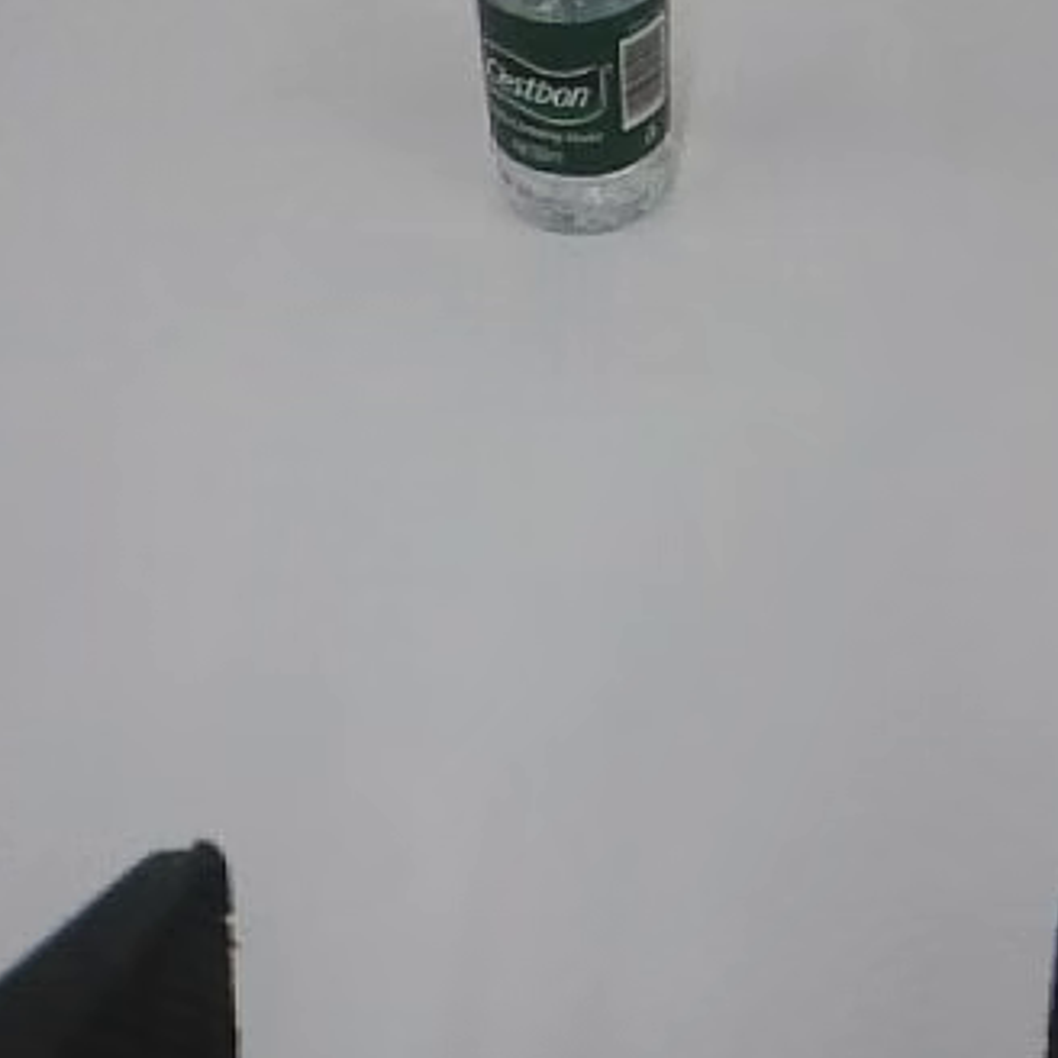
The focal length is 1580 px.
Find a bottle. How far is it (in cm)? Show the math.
Pixel: (569, 49)
Endpoints: (479, 44), (672, 35)
Span in pixels = sqrt((672 - 479)**2 + (44 - 35)**2) = 193 px
Real span ~ 5.7 cm
Distance from the camera = focal length * real span / span in pixels = 1580 * 5.7 / 193 = 46.7 cm
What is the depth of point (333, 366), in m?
0.47
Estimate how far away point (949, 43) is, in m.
0.57
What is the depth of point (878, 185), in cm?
52.1
